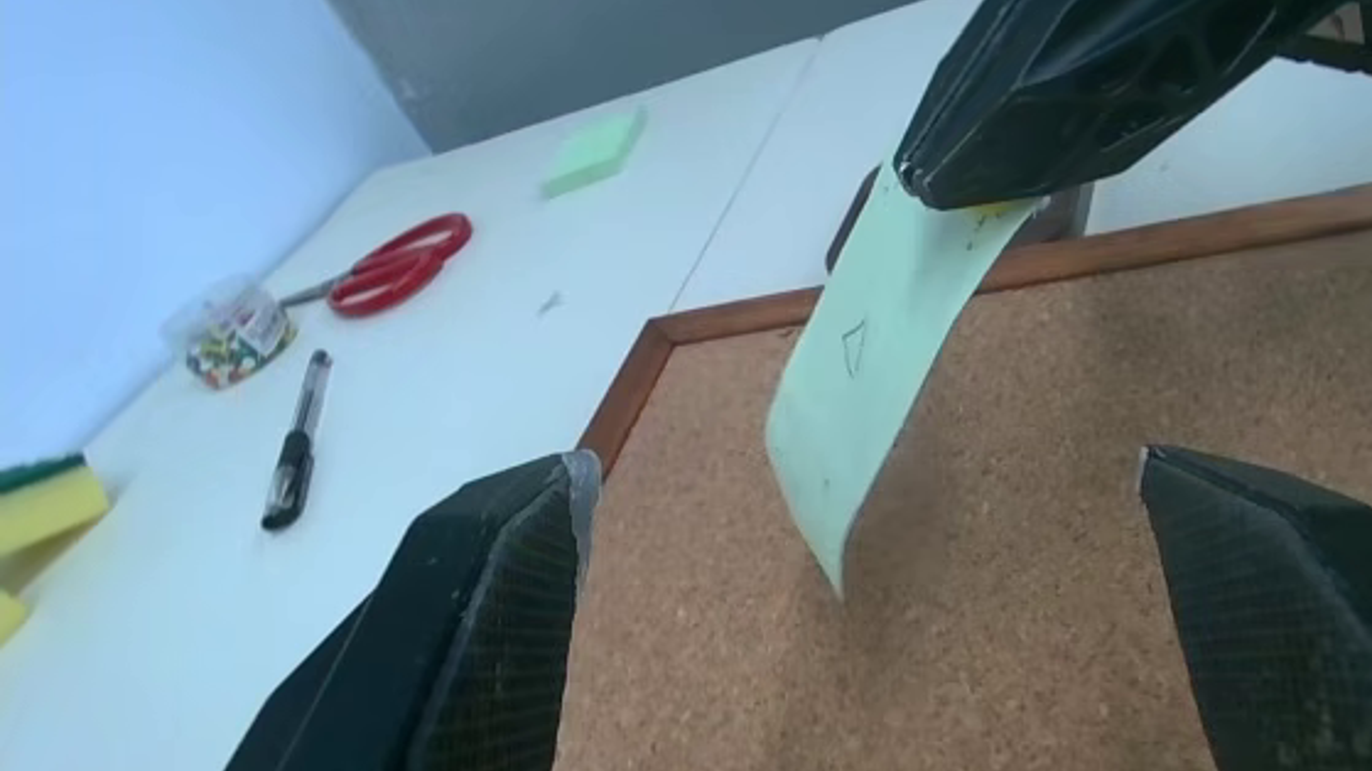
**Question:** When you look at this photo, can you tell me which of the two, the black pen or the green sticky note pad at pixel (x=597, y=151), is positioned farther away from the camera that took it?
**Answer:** The green sticky note pad

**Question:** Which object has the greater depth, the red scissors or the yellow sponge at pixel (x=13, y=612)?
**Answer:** The red scissors

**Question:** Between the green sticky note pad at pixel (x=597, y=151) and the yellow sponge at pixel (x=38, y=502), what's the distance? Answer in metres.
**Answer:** 0.329 m

